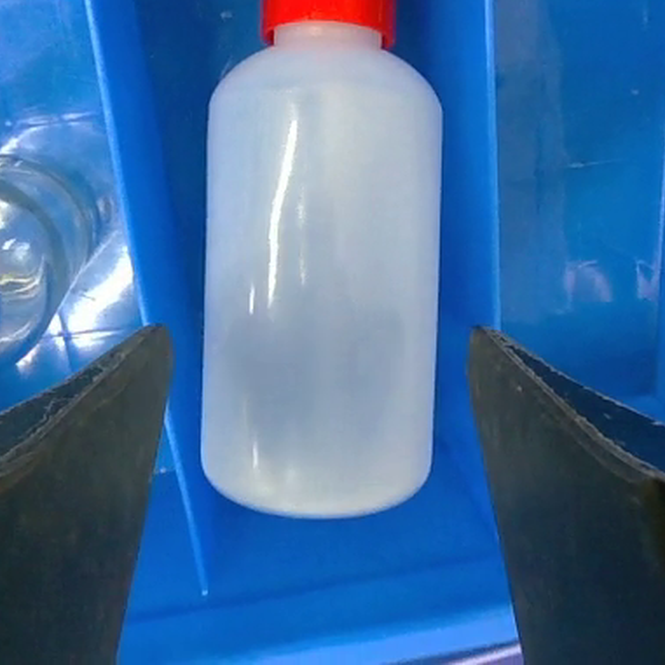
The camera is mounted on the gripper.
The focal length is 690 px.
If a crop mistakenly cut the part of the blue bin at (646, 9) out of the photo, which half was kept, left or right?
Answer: Left
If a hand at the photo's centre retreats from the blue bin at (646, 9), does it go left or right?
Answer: Left
